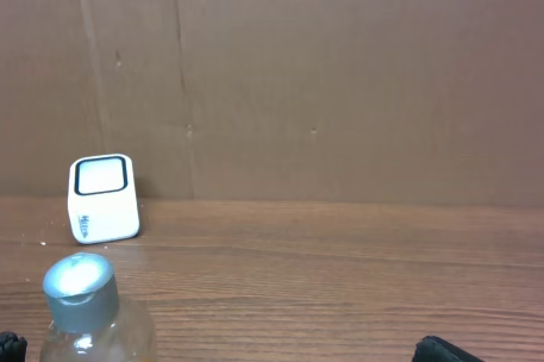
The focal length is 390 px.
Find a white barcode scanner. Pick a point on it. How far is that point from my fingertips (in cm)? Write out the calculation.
Where the fingertips would meet: pixel (227, 354), depth: about 9.5 cm
White barcode scanner: pixel (104, 213), depth: about 51.0 cm
Ahead = object depth - fingertip depth = 51.0 - 9.5 = 41.5 cm
Right of the fingertips: about -16.4 cm
Down from the fingertips: about -3.4 cm
Total distance = sqrt(ahead^2 + right^2 + down^2) = sqrt(41.5^2 + (-16.4)^2 + (-3.4)^2) = 44.8 cm
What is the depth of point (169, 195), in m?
0.665
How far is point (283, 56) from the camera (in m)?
0.539
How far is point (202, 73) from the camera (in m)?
0.568
